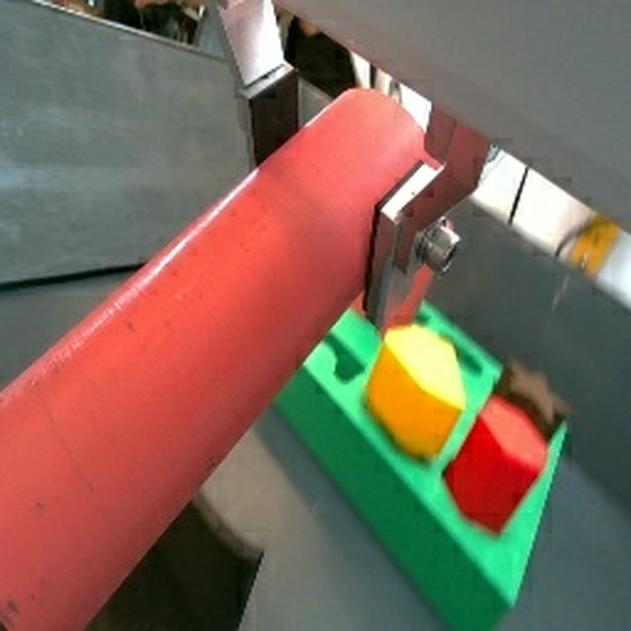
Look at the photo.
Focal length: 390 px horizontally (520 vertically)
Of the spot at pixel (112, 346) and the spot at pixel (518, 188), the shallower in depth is the spot at pixel (112, 346).
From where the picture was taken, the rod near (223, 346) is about 10 cm away.
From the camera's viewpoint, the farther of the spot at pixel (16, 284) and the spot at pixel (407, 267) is the spot at pixel (16, 284).
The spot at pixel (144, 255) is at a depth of 41 cm.
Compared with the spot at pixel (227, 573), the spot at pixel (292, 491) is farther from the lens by 11 cm.
